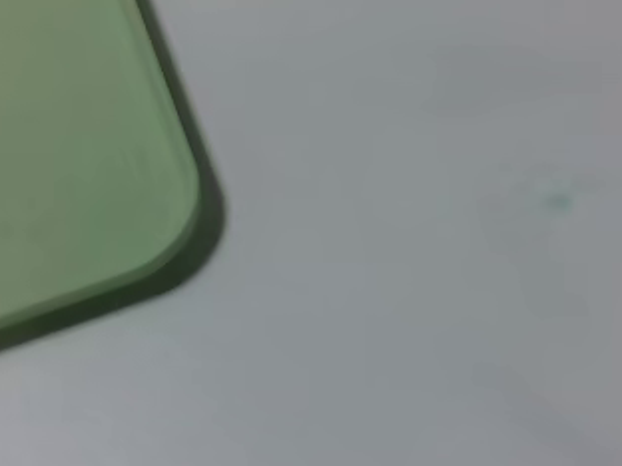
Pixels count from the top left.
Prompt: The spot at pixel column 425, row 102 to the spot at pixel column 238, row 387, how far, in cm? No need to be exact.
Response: 13 cm

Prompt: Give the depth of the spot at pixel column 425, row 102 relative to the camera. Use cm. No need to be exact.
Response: 44 cm

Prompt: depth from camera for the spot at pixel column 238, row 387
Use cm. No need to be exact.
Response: 39 cm

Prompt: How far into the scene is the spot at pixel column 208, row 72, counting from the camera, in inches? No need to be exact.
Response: 18 in

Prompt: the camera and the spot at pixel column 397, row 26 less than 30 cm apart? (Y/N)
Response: N

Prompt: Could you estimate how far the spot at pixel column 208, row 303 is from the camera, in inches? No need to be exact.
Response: 16 in

